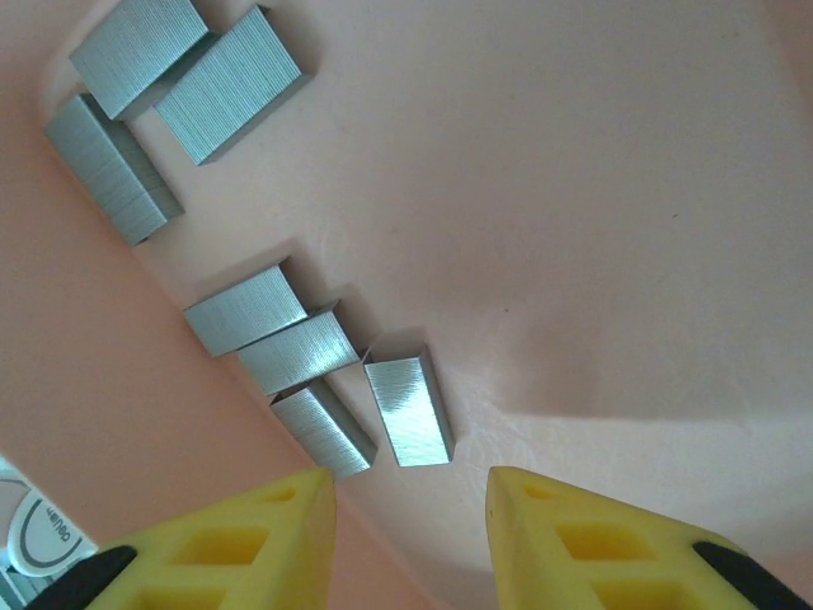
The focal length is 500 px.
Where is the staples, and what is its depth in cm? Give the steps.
Location: (301, 352)
Endpoints: (285, 329), (310, 381)
Apparent span = √((310 - 285)² + (381 - 329)²) = 58 px
Actual span ≈ 1.3 cm
Depth = focal length · actual span / apparent span = 500 · 1.3 / 58 = 11.2 cm
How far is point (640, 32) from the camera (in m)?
0.077
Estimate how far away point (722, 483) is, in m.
0.108
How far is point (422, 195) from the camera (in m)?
0.095
